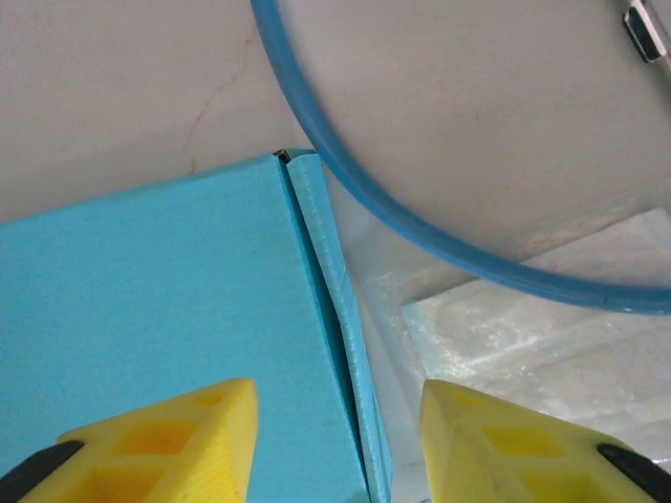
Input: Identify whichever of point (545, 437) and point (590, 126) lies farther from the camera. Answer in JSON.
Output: {"estimate": "point (590, 126)"}
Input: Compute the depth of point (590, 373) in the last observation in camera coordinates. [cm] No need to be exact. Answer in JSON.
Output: {"estimate_cm": 14}
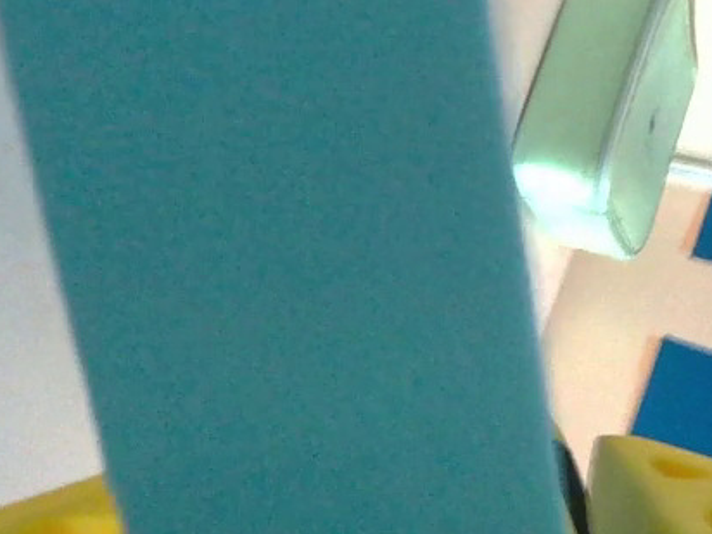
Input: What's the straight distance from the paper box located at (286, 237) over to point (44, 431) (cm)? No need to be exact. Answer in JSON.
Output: {"estimate_cm": 26}
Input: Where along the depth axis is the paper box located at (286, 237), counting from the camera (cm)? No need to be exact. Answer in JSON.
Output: {"estimate_cm": 5}
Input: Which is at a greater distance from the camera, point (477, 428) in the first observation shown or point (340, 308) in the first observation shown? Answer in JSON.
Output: {"estimate": "point (340, 308) in the first observation shown"}
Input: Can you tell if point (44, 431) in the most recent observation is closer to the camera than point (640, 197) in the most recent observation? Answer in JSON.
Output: {"estimate": true}
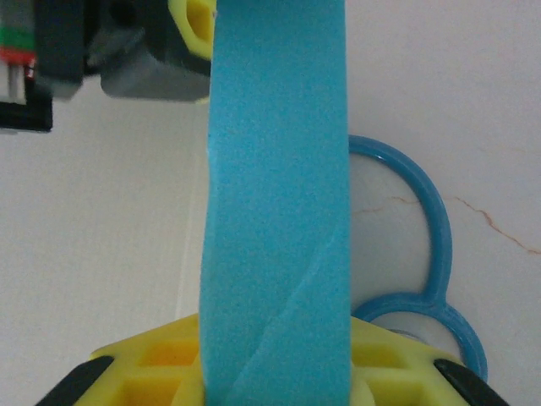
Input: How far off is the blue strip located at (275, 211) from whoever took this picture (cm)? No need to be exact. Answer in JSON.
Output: {"estimate_cm": 6}
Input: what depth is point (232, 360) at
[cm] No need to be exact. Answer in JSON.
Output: {"estimate_cm": 5}
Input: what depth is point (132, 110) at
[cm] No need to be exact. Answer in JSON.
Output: {"estimate_cm": 22}
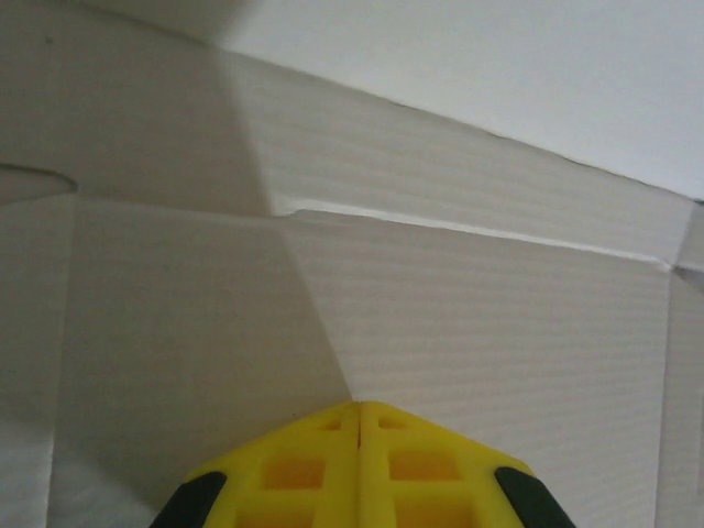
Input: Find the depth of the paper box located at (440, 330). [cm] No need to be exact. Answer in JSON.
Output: {"estimate_cm": 10}
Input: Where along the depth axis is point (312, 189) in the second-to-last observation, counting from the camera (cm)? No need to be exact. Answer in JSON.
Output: {"estimate_cm": 6}
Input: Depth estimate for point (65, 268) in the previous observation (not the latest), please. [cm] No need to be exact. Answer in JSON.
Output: {"estimate_cm": 22}
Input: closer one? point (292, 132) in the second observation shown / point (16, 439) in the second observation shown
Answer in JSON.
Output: {"estimate": "point (292, 132) in the second observation shown"}
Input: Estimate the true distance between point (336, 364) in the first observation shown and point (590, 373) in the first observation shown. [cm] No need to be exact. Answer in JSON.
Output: {"estimate_cm": 8}
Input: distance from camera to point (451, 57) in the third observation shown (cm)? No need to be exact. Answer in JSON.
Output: {"estimate_cm": 17}
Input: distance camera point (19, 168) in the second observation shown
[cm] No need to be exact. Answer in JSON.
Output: {"estimate_cm": 24}
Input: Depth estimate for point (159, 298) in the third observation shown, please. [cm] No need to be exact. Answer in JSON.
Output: {"estimate_cm": 20}
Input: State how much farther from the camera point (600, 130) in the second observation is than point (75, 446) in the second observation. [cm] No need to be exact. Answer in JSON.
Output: {"estimate_cm": 24}
